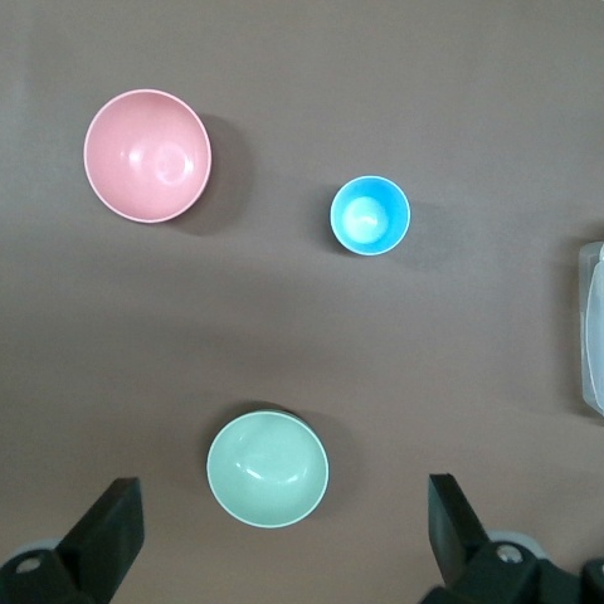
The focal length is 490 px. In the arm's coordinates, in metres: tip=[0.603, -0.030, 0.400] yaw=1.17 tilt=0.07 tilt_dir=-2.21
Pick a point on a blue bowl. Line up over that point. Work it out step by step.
Blue bowl: at (370, 213)
Going straight down, the gripper lands at: (330, 320)
Error right in the picture: about 0.047 m
Error up in the picture: about 0.122 m
Picture right, in the arm's axes = (cos(yaw), sin(yaw)) = (cos(1.17), sin(1.17)) = (0.390, 0.921)
Picture up, in the arm's axes = (-sin(yaw), cos(yaw)) = (-0.921, 0.390)
Move = error right * picture right + error up * picture up = 0.047 * (0.390, 0.921) + 0.122 * (-0.921, 0.390) = (-0.094, 0.091) m
Target = tip + move = (0.603, -0.030) + (-0.094, 0.091) = (0.509, 0.061) m
Distance to move = sqrt((-0.094)^2 + 0.091^2) = 0.131 m
Lined up already (within 0.02 m)? 0.131 >= 0.02, so no
